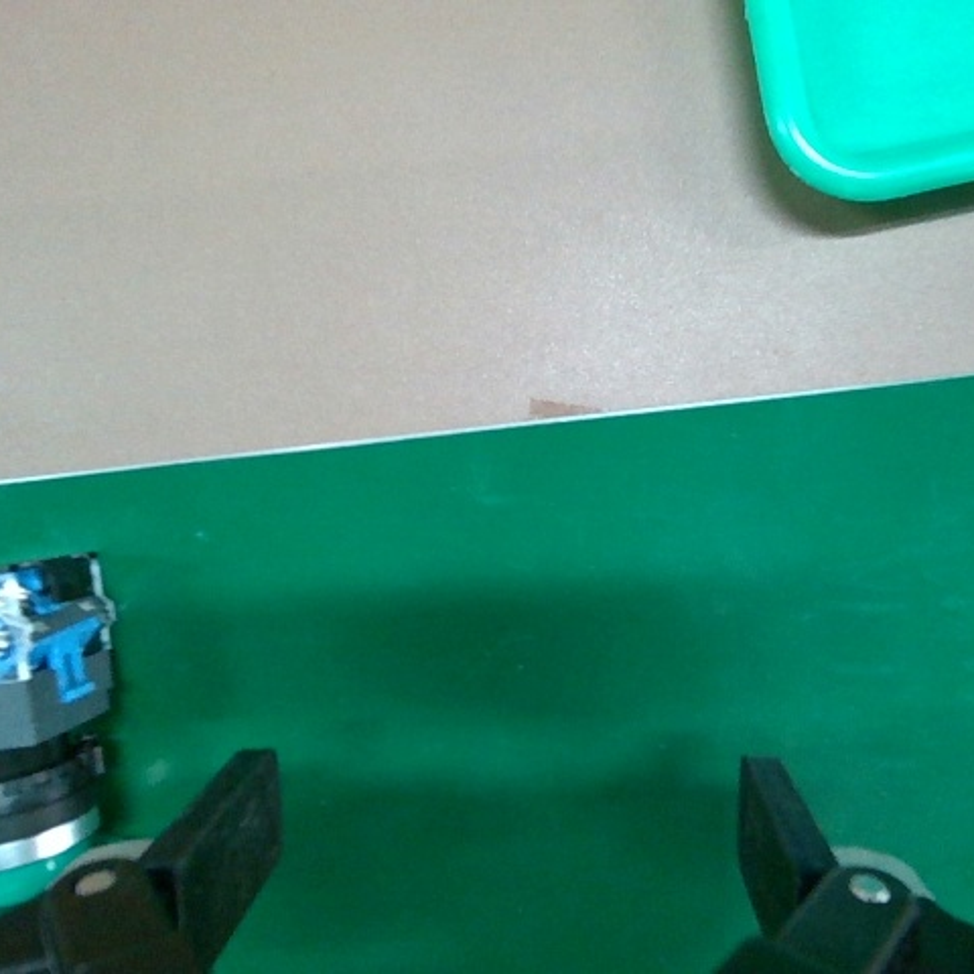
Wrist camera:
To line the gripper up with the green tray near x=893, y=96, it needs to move 116 millimetres right.
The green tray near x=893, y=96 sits 248 millimetres from the camera.
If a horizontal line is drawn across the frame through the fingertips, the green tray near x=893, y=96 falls above it.
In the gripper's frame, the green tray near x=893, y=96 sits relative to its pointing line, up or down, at 174 millimetres up.
